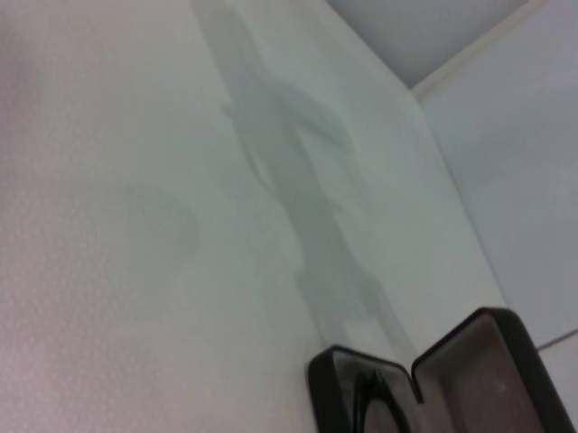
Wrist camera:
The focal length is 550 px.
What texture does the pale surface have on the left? It has a fine, speckled texture.
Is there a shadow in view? Yes, a long grey shadow falls across the pale surface.
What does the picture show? A blurry, tilted view of a pale surface with a long grey shadow across it, dark hollow-looking parts at the bottom right, and plain light panels at the upper right.
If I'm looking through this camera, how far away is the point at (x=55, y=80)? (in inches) Its depth is about 8.4 inches.
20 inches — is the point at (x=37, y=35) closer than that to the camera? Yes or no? Yes.
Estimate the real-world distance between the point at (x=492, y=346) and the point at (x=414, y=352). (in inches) About 3.7 inches, straight-line.
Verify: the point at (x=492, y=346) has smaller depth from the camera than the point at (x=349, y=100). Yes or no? Yes.
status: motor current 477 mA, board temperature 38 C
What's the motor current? The motor current is 477 mA.
